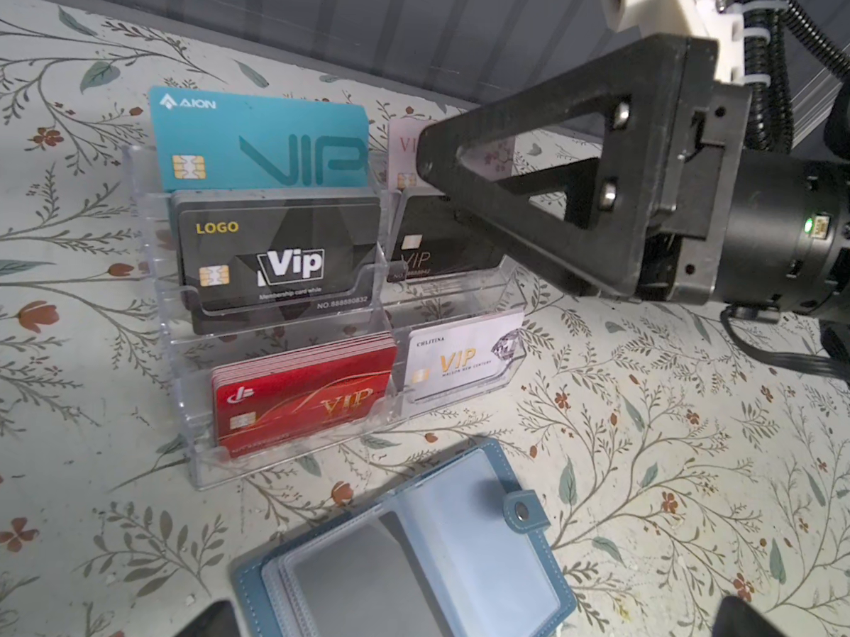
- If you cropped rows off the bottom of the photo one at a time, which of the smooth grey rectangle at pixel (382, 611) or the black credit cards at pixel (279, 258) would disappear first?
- the smooth grey rectangle
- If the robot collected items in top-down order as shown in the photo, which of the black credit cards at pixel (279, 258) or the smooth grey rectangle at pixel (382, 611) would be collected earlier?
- the black credit cards
